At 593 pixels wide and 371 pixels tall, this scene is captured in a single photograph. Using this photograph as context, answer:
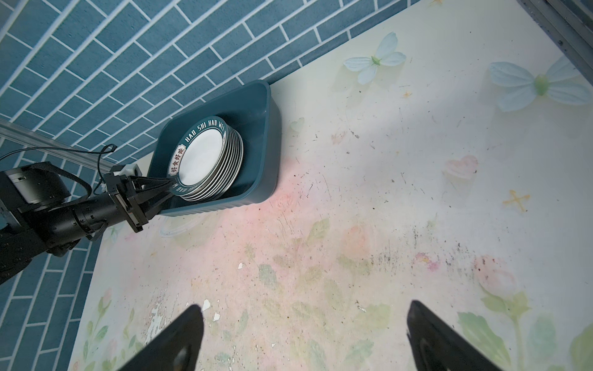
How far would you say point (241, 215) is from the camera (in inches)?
17.18

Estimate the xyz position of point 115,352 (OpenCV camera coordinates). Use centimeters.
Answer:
(-42.6, 33.9, 47.6)

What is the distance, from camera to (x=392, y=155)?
335 mm

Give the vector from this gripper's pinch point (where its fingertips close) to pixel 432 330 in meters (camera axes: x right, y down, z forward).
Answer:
(0.047, -0.006, -0.021)

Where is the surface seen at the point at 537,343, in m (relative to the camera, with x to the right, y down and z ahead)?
(0.239, 0.141, 0.210)

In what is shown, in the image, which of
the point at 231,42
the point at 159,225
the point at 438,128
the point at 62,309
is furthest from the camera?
the point at 62,309

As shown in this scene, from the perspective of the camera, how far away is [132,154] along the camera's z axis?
2.426 ft

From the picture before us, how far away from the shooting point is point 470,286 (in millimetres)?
246

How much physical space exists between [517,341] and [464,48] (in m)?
0.387

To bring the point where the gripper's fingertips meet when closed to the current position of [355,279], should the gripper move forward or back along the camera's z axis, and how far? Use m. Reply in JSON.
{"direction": "forward", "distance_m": 0.208}

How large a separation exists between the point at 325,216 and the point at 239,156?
0.227 meters

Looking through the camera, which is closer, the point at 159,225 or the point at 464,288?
the point at 464,288

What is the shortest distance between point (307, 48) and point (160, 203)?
0.451 m

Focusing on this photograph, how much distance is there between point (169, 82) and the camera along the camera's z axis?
0.525 meters

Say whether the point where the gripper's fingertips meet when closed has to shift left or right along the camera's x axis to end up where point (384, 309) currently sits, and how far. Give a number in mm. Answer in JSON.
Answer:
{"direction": "right", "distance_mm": 110}

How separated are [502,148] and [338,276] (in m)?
0.275

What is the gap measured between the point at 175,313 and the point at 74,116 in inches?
23.20

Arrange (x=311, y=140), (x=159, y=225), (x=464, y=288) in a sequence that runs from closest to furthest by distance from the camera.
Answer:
(x=464, y=288), (x=311, y=140), (x=159, y=225)

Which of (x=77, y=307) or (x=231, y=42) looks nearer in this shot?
(x=231, y=42)

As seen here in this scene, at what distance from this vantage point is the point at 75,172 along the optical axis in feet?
2.279

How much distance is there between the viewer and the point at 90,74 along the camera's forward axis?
0.489 meters

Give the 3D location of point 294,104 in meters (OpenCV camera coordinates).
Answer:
(-0.016, -0.189, 0.469)

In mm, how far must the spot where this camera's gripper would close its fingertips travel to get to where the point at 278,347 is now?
285

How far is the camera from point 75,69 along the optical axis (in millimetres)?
474

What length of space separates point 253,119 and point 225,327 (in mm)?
412

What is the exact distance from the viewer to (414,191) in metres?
0.304

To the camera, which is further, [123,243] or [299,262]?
[123,243]
